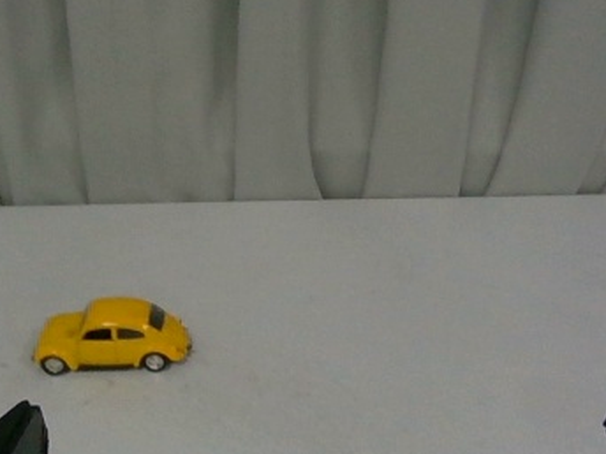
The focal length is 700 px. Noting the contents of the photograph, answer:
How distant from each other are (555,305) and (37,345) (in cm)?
41.3

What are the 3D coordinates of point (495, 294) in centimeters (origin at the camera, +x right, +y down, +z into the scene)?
(16.2, 5.8, 60.9)

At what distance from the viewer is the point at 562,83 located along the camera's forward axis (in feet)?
2.108

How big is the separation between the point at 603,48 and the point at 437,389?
13.45 inches

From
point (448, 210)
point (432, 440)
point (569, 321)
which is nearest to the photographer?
point (432, 440)

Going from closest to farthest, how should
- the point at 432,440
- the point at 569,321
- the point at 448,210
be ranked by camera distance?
the point at 432,440, the point at 569,321, the point at 448,210

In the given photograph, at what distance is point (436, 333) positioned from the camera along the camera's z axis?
1.806 ft

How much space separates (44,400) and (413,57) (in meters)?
0.407

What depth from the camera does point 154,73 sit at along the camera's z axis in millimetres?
601

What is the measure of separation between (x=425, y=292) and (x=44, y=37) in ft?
1.284

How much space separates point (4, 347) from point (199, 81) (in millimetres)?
277

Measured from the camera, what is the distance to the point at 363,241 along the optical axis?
26.89 inches

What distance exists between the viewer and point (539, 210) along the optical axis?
0.758 m

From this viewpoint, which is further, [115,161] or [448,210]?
[448,210]

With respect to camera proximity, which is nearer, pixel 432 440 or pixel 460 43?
pixel 432 440

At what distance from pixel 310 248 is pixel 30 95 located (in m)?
0.291

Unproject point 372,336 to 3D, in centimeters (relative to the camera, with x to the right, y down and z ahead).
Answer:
(5.3, 8.5, 54.3)

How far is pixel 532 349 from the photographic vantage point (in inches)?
21.17

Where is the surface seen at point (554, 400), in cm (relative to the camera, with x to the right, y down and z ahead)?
(17.0, 11.9, 48.8)

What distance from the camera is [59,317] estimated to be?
1.599 feet

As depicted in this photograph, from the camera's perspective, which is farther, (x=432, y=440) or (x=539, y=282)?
(x=539, y=282)

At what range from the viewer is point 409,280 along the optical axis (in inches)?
24.53

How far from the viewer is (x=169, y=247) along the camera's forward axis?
66.0 centimetres
